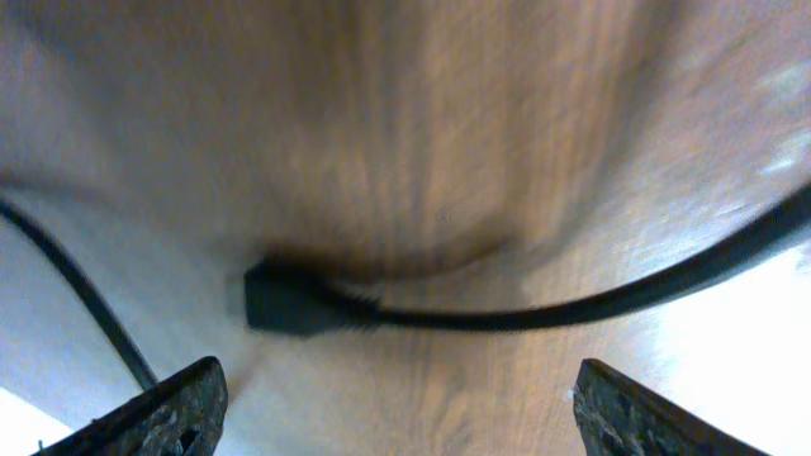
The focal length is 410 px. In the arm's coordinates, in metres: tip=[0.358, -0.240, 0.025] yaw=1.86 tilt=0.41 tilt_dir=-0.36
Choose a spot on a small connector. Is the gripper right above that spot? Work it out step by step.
Small connector: pixel (297, 305)
Going straight down, the gripper lands at: (431, 270)
Offset right in the image ≈ -0.041 m
Offset up in the image ≈ -0.018 m
Image right, in the arm's axes = (cos(yaw), sin(yaw)) = (cos(1.86), sin(1.86)) = (-0.285, 0.958)
Image up, in the arm's axes = (-sin(yaw), cos(yaw)) = (-0.958, -0.285)
Move = offset right × image right + offset up × image up = -0.041 × (-0.285, 0.958) + (-0.018) × (-0.958, -0.285) = (0.029, -0.034) m
Goal = tip + move = (0.358, -0.240) + (0.029, -0.034) = (0.387, -0.274) m
Length of the move = √(0.029² + (-0.034)²) = 0.045 m
Lined up (within 0.02 m)? 0.045 ≥ 0.02, so no
